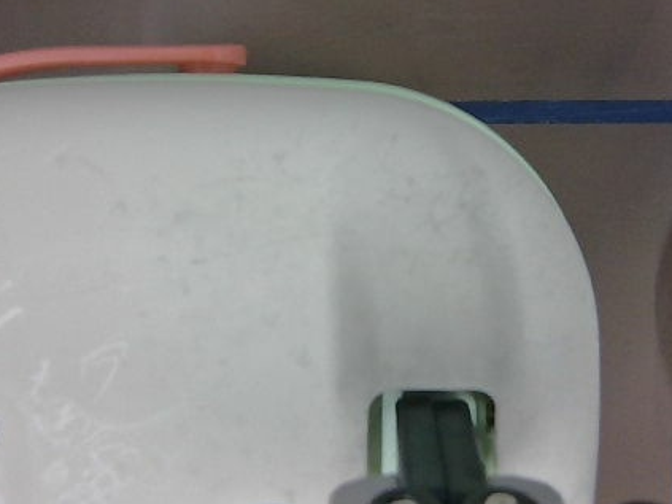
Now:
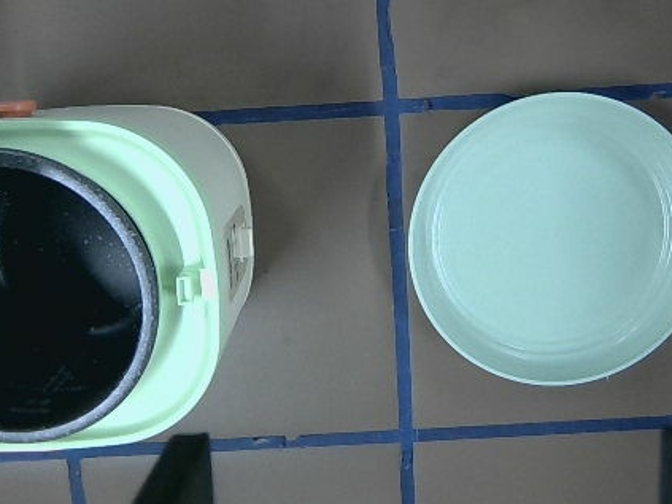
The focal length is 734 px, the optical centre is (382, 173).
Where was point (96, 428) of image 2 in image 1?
out of view
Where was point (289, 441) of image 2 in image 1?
out of view
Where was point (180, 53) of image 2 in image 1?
[394, 10]
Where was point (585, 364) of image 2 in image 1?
out of view
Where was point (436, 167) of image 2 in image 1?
out of view
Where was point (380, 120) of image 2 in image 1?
out of view
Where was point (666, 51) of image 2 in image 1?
out of view
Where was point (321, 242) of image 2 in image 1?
hidden
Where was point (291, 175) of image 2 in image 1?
hidden
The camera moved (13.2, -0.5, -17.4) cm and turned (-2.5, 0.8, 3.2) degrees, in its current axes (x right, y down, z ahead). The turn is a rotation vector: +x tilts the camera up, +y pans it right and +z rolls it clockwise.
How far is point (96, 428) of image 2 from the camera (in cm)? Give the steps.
In image 1: out of view, so can't triangulate
Estimated depth ≈ 36.2 cm
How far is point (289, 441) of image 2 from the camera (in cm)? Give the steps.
In image 1: out of view, so can't triangulate
Estimated depth ≈ 53.8 cm
